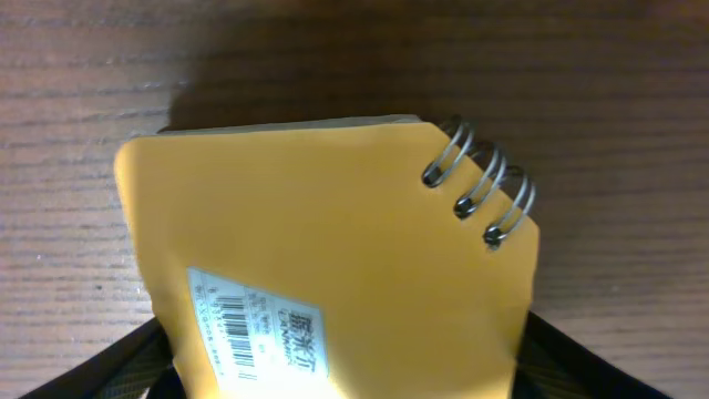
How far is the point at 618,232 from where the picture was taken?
90 millimetres

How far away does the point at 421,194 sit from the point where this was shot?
65 millimetres

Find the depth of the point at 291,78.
75 millimetres

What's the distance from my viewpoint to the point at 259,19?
70 millimetres

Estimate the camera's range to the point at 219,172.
65 millimetres

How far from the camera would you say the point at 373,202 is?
65 millimetres

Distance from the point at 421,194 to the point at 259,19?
46 millimetres

